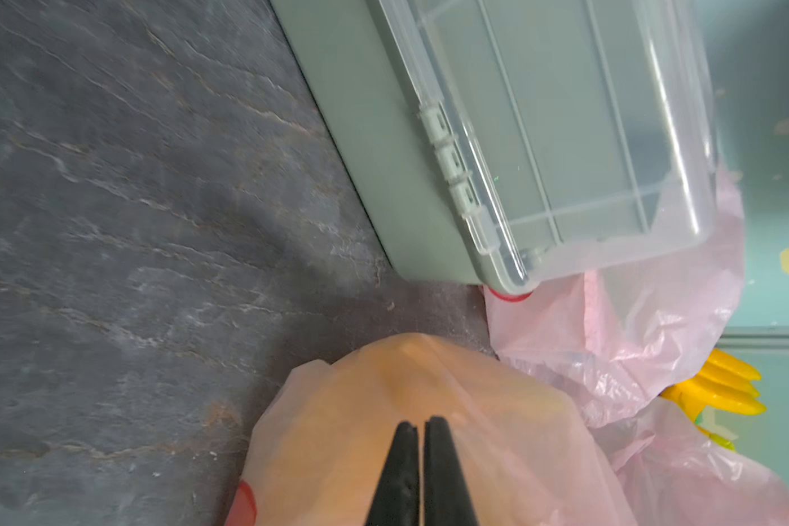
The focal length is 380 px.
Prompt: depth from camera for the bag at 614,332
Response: Around 11.5 inches.

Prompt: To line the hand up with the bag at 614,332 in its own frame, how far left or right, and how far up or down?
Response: 6.1 inches right; 3.9 inches down.

